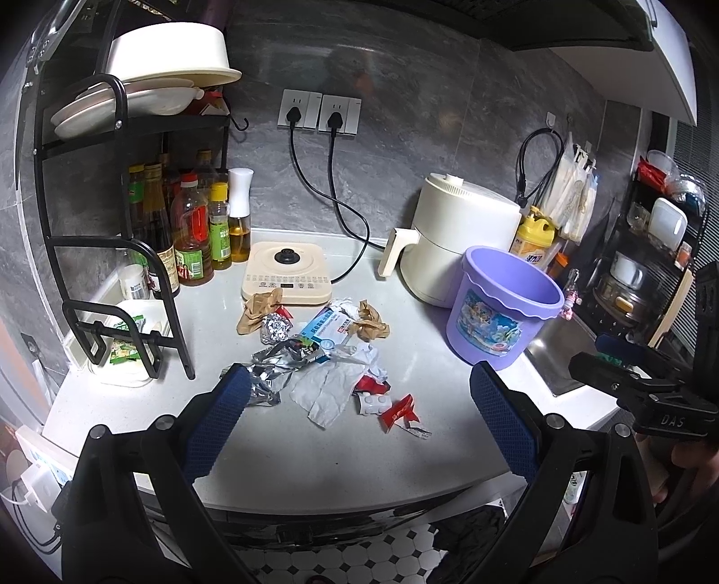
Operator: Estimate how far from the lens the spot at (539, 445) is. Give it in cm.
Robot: About 5.8 cm.
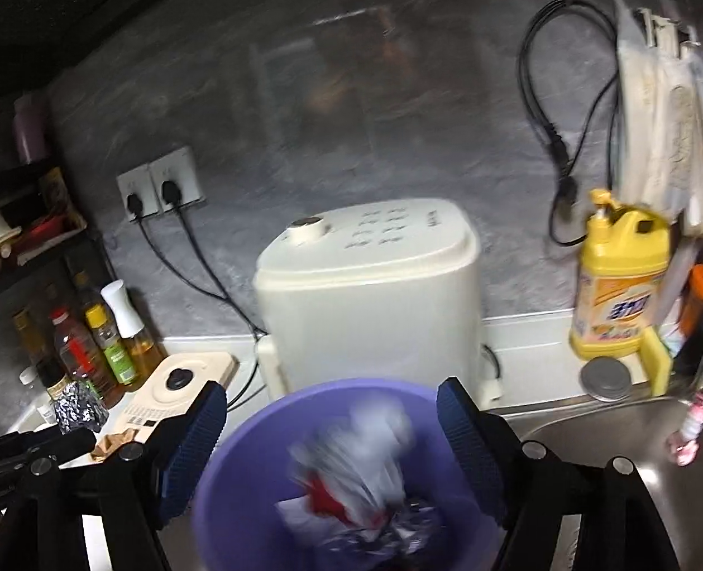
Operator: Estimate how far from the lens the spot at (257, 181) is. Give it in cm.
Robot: About 45.7 cm.
